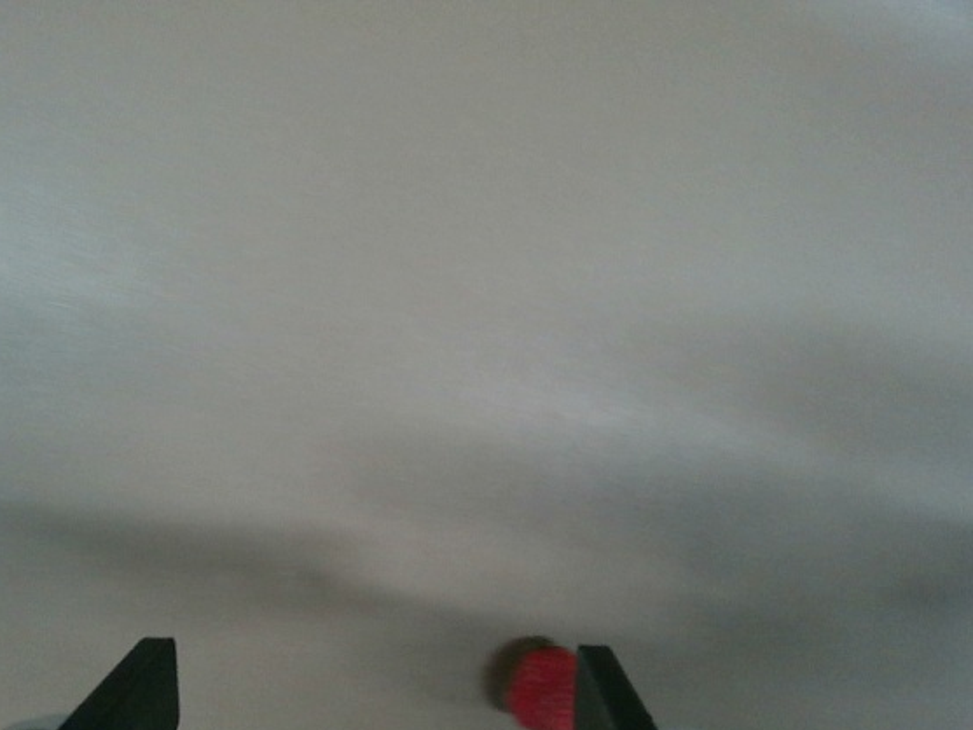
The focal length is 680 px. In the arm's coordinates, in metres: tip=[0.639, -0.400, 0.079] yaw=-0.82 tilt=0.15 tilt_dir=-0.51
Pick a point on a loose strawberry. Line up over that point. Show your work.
Loose strawberry: pixel (545, 690)
Spot straight below the gripper: (358, 591)
Error right in the image: about 0.063 m
Error up in the image: about -0.035 m
Image right, in the arm's axes = (cos(yaw), sin(yaw)) = (cos(-0.82), sin(-0.82)) = (0.682, -0.731)
Image up, in the arm's axes = (-sin(yaw), cos(yaw)) = (0.731, 0.682)
Move = error right * image right + error up * image up = 0.063 * (0.682, -0.731) + (-0.035) * (0.731, 0.682) = (0.017, -0.070) m
New position = tip + move = (0.639, -0.400) + (0.017, -0.070) = (0.656, -0.470) m
Length of the move = sqrt(0.017^2 + (-0.070)^2) = 0.072 m
Lined up already (within 0.02 m)? 0.072 >= 0.02, so no
